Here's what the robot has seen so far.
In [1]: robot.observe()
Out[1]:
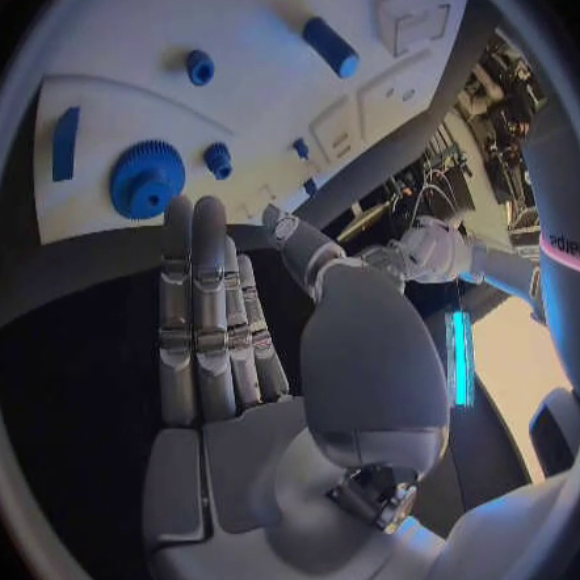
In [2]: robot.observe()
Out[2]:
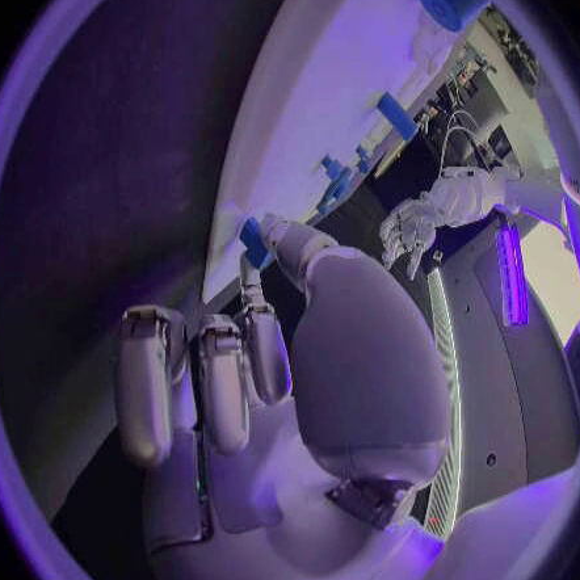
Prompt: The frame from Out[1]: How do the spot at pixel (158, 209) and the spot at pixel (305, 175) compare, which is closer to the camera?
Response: spot at pixel (158, 209)

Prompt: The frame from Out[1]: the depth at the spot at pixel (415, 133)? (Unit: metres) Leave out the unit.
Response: 0.299

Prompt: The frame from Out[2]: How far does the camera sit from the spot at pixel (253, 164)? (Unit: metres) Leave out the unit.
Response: 0.079

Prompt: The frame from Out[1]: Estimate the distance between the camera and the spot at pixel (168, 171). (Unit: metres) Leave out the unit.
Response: 0.106

